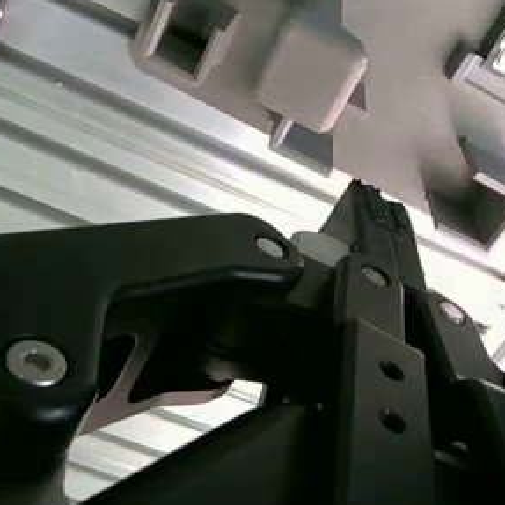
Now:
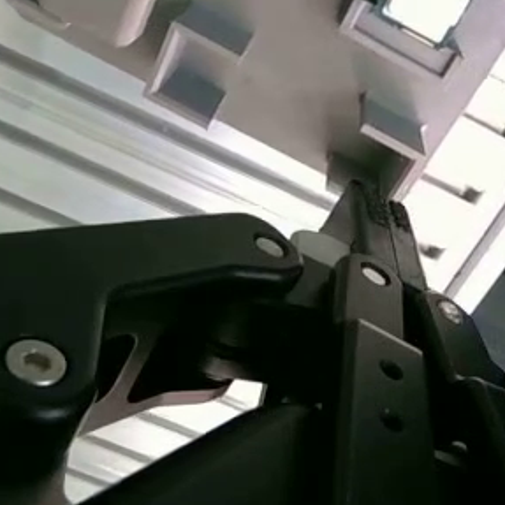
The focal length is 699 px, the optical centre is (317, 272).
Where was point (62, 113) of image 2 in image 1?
[169, 157]
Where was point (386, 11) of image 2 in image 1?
[496, 65]
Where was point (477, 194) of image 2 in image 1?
out of view
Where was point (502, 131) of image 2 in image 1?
out of view
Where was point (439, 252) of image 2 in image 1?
out of view
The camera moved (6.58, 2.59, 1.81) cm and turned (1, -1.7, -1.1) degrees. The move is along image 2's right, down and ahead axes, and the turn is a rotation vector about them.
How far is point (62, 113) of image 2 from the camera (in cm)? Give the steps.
Match in image 1: (169, 157)
Lens distortion: small
With the camera's turn undone = (169, 157) rotated by (-1, 1.7, 1.1) degrees = (193, 168)
Parallax in x = 193 - 62 = 131 px
Pixels from centre = 193 - 317 = -124 px
Depth = (focal length × move right - pixels from centre × move ahead) / parallax = (699 × 6.58 - (-124) × 1.81) / 131 = (4599.42 - (-224.44)) / 131 = 4823.86 / 131 = 36.8 cm
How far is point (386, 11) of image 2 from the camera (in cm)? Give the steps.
Match in image 1: (496, 65)
Lens distortion: small
With the camera's turn undone = (496, 65) rotated by (-1, 1.7, 1.1) degrees = (521, 80)
Parallax in x = 521 - 386 = 135 px
Pixels from centre = 521 - 317 = 204 px
Depth = (focal length × move right - pixels from centre × move ahead) / parallax = (699 × 6.58 - 204 × 1.81) / 135 = (4599.42 - 369.24) / 135 = 4230.18 / 135 = 31.3 cm
